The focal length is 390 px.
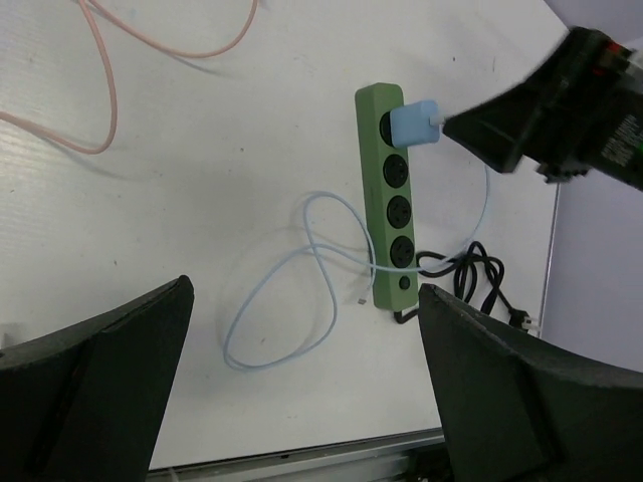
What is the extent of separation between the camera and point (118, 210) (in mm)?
298

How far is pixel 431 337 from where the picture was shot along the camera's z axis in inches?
5.15

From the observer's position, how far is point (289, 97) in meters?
0.380

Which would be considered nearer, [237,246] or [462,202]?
[237,246]

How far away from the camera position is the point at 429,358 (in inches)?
5.20

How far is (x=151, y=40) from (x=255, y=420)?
1.124 feet

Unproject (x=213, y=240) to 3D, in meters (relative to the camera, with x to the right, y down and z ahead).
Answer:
(-0.093, -0.003, 0.343)

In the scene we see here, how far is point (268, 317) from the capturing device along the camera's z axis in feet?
1.240

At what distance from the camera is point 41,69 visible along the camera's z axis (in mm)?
266

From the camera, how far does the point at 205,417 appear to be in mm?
346

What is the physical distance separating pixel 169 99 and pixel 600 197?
75.5 cm

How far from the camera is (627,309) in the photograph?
2.156ft

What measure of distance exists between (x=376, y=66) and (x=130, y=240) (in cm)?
32.0

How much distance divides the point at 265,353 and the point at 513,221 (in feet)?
1.521

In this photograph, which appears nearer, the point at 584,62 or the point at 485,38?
the point at 584,62

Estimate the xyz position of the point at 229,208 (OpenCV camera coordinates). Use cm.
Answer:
(-8.0, -3.1, 35.0)

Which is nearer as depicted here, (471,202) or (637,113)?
(637,113)

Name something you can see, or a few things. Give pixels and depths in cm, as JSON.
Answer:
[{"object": "green power strip", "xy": [370, 201], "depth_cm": 43.4}]
